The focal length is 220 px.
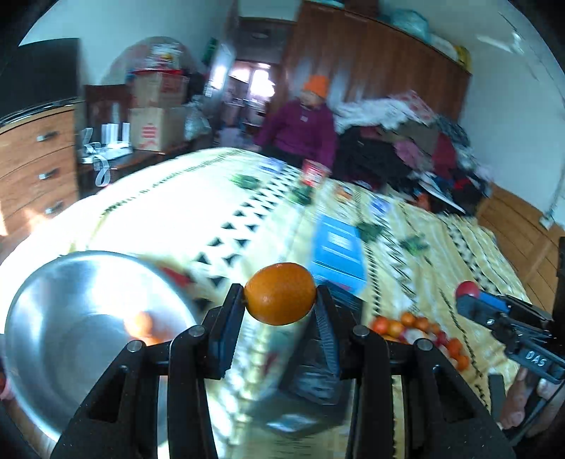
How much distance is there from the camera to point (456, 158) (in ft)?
4.007

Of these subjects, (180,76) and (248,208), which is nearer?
(248,208)

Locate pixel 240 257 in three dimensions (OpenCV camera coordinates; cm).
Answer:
(-9.2, 4.9, 47.1)

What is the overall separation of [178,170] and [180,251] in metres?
0.495

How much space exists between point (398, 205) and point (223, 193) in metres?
1.068

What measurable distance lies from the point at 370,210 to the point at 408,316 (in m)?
0.711

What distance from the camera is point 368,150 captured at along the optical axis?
1425 mm

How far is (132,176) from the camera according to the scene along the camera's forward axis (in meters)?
0.627

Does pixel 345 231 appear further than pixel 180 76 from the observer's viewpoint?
No

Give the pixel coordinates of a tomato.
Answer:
[467, 290]

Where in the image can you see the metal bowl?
(71,318)

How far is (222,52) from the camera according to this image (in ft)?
5.468

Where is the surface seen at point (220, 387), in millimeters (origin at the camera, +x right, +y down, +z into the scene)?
(-79, 195, 220)

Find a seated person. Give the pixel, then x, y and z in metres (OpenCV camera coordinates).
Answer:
[304,131], at (0.159, -0.750, 1.439)

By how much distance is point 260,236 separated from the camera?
0.558 m

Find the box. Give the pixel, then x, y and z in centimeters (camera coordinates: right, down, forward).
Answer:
(339, 252), at (8.9, 2.8, 32.9)

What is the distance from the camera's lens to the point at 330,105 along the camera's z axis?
1.760m

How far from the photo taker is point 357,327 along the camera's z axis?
7.8cm

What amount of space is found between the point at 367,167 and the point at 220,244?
1.340 metres

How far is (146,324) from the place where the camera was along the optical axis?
247 millimetres

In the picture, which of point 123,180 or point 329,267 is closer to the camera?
point 329,267

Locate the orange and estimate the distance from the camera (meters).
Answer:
(280, 294), 0.102 meters

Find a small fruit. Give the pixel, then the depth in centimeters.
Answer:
[140, 323], 24.0 centimeters
